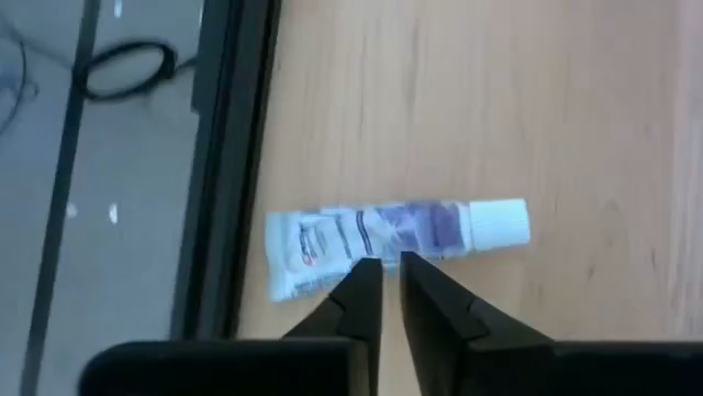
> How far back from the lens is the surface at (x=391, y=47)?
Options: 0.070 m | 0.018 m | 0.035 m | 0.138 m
0.138 m
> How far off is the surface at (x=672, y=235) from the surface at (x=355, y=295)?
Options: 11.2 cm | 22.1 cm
11.2 cm
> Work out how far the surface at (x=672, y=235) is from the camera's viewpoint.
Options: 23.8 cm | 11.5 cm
11.5 cm
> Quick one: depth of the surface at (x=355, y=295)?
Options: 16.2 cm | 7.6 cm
7.6 cm
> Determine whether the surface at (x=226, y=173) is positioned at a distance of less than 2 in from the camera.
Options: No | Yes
No
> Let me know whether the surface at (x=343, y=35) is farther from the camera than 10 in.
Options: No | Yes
No
